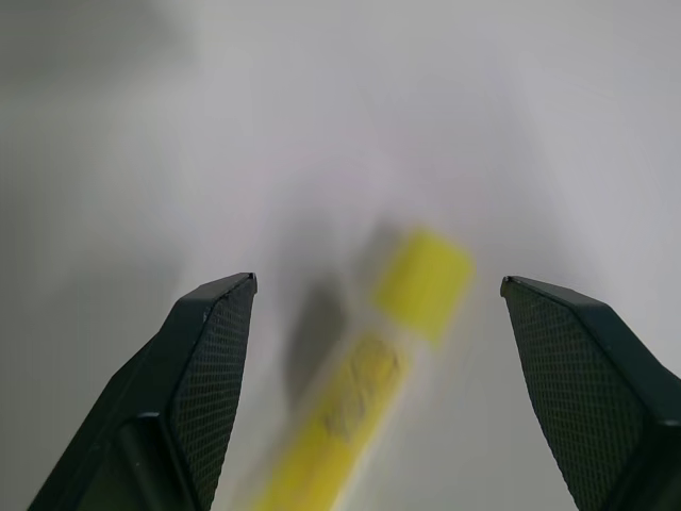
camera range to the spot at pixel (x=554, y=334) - 0.079 m.
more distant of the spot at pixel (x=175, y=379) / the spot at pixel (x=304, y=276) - The spot at pixel (x=304, y=276).
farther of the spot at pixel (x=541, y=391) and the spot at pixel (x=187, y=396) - The spot at pixel (x=541, y=391).
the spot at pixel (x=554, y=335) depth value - 0.079 m.
